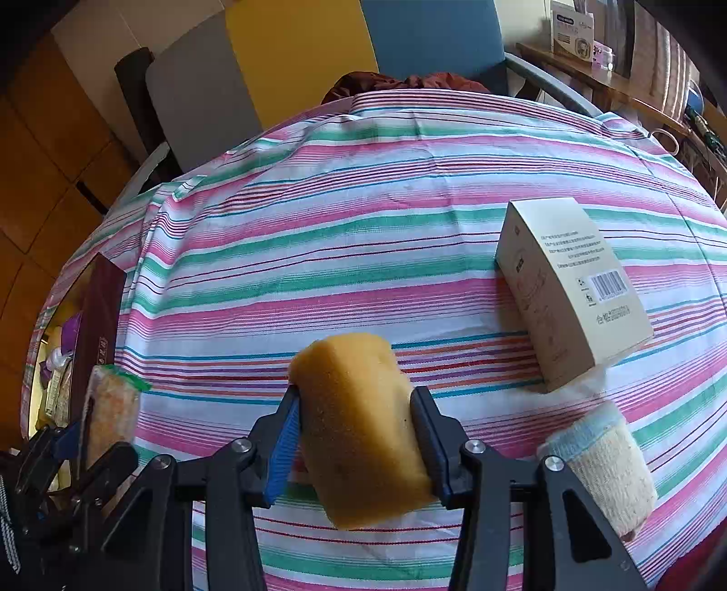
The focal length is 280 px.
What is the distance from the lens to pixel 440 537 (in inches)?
4.03

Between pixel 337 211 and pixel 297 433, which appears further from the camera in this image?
pixel 337 211

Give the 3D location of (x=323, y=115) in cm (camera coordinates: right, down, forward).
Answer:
(-4.6, -27.0, 30.1)

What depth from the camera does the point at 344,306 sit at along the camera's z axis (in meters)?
0.176

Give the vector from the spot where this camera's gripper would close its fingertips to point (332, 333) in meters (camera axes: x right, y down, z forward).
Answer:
(-0.016, -0.027, 0.039)

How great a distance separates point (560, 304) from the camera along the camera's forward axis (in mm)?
104

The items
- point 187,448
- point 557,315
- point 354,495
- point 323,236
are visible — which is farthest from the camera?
point 323,236

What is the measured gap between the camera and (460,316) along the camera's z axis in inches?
6.15

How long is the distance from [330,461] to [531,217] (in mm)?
147

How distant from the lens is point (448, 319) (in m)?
0.157

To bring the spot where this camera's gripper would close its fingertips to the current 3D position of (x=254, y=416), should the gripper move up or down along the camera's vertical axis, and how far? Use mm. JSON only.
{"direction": "down", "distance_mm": 23}

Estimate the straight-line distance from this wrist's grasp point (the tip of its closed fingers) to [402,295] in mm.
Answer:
70

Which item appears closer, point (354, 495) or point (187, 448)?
point (354, 495)

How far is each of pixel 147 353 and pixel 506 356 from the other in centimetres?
27.4

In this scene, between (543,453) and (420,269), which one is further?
(420,269)

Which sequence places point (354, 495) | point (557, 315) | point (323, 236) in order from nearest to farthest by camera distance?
point (354, 495)
point (557, 315)
point (323, 236)

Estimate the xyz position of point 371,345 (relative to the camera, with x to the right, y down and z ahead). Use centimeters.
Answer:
(0.5, 1.1, 10.4)

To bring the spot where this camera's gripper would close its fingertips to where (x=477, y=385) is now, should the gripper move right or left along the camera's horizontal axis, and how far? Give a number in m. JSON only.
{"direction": "right", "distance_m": 0.063}

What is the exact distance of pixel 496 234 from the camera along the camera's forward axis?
0.177 metres

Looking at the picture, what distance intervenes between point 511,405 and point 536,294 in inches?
2.35

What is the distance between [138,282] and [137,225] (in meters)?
0.204

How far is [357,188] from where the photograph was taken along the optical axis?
0.225 m

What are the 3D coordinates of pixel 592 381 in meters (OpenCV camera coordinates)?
(0.139, 0.038, 0.118)

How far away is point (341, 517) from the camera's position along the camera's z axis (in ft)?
0.295

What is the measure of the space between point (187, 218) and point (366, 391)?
323mm

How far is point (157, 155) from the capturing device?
2.139ft

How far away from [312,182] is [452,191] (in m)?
0.130
